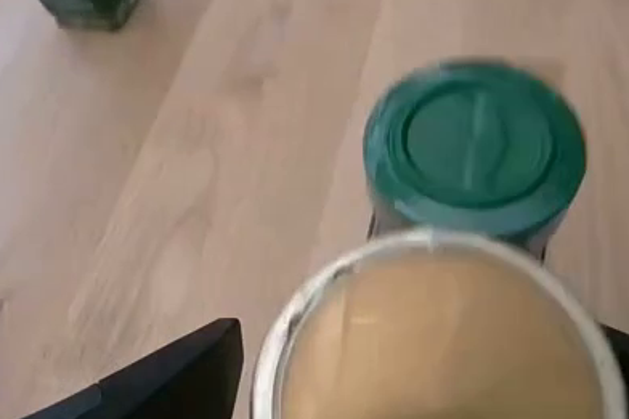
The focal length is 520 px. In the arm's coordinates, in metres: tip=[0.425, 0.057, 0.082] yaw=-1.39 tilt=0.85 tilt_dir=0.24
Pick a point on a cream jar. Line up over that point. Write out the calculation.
Cream jar: at (438, 390)
Spot straight below the gripper: (402, 349)
Error right in the image ~ 0.006 m
Error up in the image ~ -0.014 m
Image right, in the arm's axes = (cos(yaw), sin(yaw)) = (cos(-1.39), sin(-1.39)) = (0.180, -0.984)
Image up, in the arm's axes = (-sin(yaw), cos(yaw)) = (0.984, 0.180)
Move = error right * image right + error up * image up = 0.006 * (0.180, -0.984) + (-0.014) * (0.984, 0.180) = (-0.013, -0.008) m
Goal = tip + move = (0.425, 0.057) + (-0.013, -0.008) = (0.412, 0.049) m
Distance to move = sqrt((-0.013)**2 + (-0.008)**2) = 0.015 m
Lined up before moving (within 0.02 m)? 0.015 < 0.02, so yes
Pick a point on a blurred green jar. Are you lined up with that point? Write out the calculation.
Blurred green jar: at (474, 146)
Spot straight below the gripper: (402, 349)
Error right in the image ~ 0.015 m
Error up in the image ~ 0.033 m
Image right, in the arm's axes = (cos(yaw), sin(yaw)) = (cos(-1.39), sin(-1.39)) = (0.180, -0.984)
Image up, in the arm's axes = (-sin(yaw), cos(yaw)) = (0.984, 0.180)
Move = error right * image right + error up * image up = 0.015 * (0.180, -0.984) + 0.033 * (0.984, 0.180) = (0.035, -0.009) m
Goal = tip + move = (0.425, 0.057) + (0.035, -0.009) = (0.460, 0.048) m
Distance to move = sqrt(0.035**2 + (-0.009)**2) = 0.036 m
Lined up (within 0.02 m)? 0.036 >= 0.02, so no
